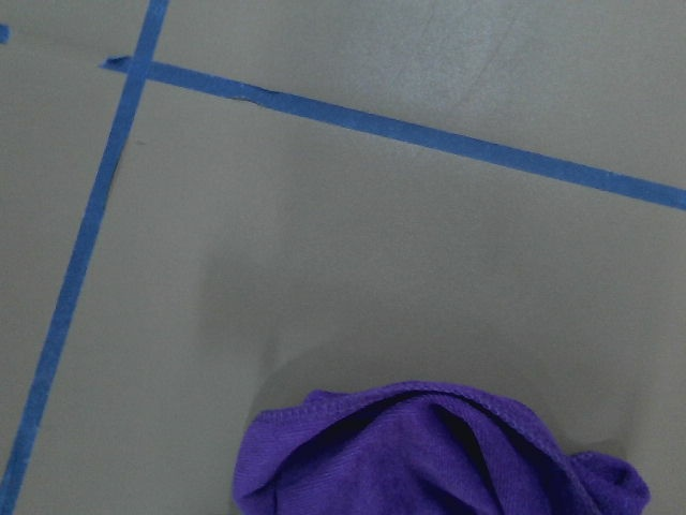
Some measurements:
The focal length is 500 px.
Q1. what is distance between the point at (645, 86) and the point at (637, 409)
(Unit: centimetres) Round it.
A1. 16 centimetres

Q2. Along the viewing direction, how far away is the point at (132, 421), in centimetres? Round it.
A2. 24 centimetres

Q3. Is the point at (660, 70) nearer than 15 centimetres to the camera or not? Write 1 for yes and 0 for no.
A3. 0

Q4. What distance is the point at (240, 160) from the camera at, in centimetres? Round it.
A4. 25 centimetres

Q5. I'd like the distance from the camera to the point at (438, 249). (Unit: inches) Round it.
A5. 10 inches

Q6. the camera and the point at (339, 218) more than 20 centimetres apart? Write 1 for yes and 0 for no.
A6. 1

